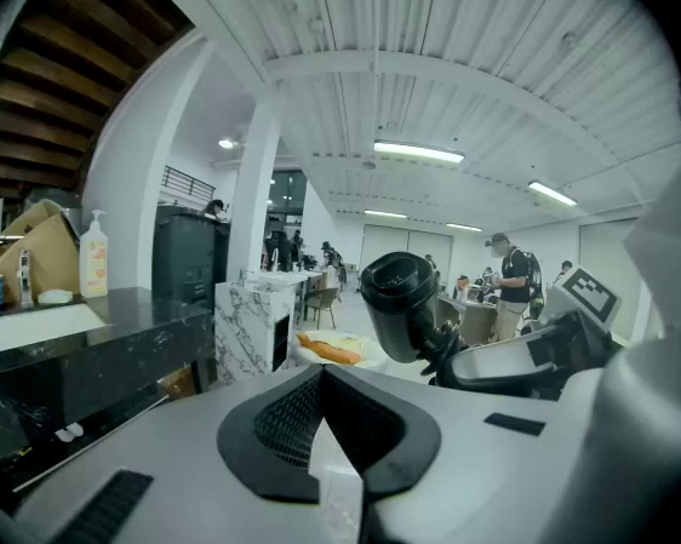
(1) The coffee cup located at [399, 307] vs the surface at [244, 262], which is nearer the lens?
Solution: The coffee cup located at [399, 307].
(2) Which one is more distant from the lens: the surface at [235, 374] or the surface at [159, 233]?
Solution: The surface at [235, 374].
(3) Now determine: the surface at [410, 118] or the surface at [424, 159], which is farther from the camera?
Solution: The surface at [424, 159].
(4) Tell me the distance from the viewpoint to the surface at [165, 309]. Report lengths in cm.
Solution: ~41.4 cm.
